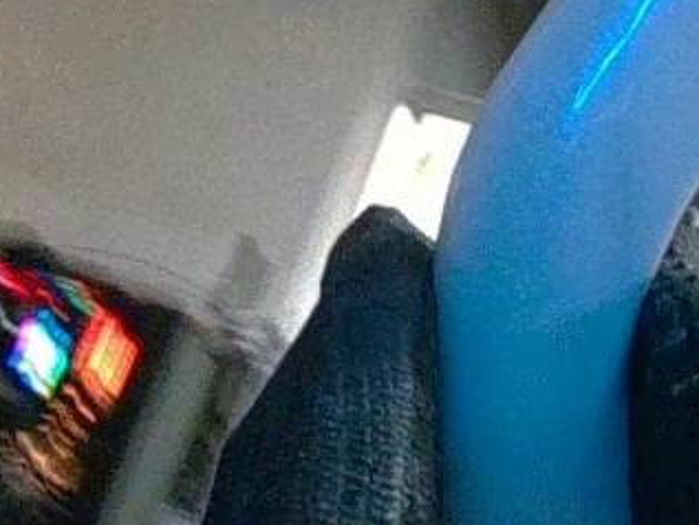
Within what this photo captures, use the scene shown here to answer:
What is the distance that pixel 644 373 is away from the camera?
0.237 ft

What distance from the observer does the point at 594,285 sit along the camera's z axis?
0.074m

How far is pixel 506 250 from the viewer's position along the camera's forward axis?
0.245 ft

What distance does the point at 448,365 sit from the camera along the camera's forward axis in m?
0.079

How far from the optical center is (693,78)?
0.237 ft

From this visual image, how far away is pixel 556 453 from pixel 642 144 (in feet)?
0.089

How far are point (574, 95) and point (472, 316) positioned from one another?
0.067 feet

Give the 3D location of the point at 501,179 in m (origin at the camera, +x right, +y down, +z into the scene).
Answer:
(0.013, -0.007, 0.075)

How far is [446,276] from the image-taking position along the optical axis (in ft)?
0.258

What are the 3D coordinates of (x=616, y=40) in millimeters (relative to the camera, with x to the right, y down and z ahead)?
(22, -18, 71)

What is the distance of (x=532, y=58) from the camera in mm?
76

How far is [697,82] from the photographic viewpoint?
7.2 cm

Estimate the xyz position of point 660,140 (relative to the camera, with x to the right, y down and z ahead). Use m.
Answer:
(0.026, -0.010, 0.073)

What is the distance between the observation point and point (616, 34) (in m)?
0.071
